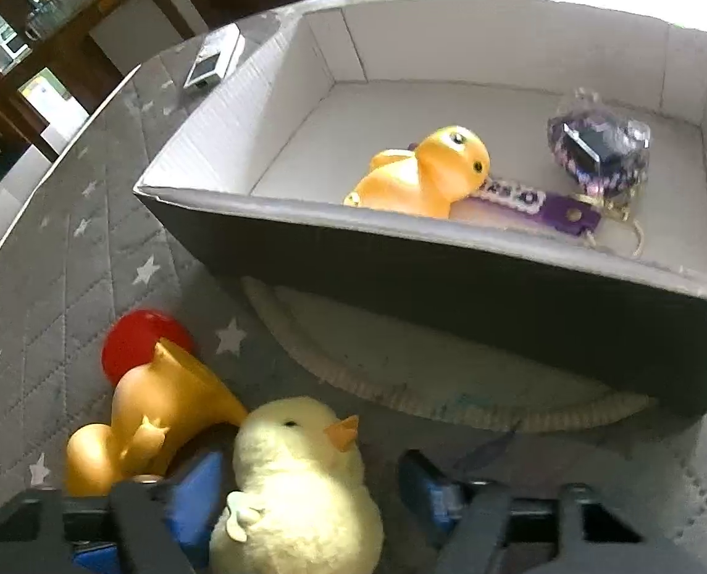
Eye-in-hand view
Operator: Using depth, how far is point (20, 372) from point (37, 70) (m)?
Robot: 2.096 m.
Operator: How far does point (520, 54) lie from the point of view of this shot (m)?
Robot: 0.249 m.
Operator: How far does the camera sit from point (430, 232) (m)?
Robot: 0.135 m.
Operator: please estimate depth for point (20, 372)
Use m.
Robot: 0.296 m.
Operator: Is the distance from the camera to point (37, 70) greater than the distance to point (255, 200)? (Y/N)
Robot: Y.
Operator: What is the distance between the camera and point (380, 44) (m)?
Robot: 0.291 m.
